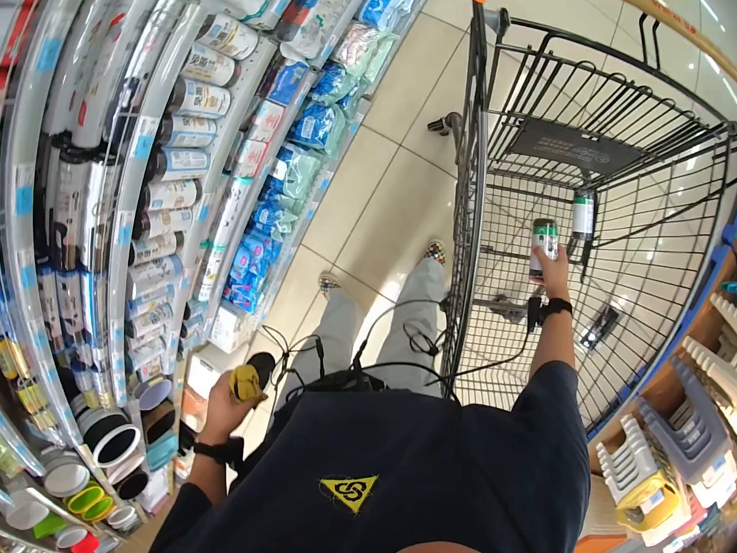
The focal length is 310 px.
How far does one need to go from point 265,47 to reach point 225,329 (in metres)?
1.102

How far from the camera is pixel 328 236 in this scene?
1401mm

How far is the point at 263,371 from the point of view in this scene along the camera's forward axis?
610 millimetres

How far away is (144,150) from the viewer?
413 mm

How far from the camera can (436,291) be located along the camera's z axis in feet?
4.007

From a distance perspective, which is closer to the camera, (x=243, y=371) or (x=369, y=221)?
(x=243, y=371)

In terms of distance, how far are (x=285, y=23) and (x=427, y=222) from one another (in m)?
0.878

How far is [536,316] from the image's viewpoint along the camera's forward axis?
565 mm

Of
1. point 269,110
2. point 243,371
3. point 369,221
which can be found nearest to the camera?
point 243,371

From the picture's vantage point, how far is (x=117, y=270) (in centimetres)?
51.8

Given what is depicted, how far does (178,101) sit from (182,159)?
14.8 centimetres

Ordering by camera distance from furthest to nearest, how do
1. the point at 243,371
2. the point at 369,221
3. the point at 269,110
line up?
the point at 369,221 > the point at 269,110 > the point at 243,371

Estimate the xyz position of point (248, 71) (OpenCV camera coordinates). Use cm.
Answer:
(-27.6, -47.5, 55.3)

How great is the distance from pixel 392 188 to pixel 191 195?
0.780 m

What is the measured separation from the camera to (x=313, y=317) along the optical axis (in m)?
1.418

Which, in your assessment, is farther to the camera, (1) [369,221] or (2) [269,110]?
(1) [369,221]

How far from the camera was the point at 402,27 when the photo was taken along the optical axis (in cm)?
85.8

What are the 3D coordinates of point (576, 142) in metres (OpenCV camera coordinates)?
(0.393, -0.239, 0.433)

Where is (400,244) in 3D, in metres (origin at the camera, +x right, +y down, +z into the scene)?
(0.128, -0.128, 1.217)

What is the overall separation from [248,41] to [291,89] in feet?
0.847

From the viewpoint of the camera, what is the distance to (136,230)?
53.7 centimetres

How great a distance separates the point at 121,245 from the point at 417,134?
41.83 inches
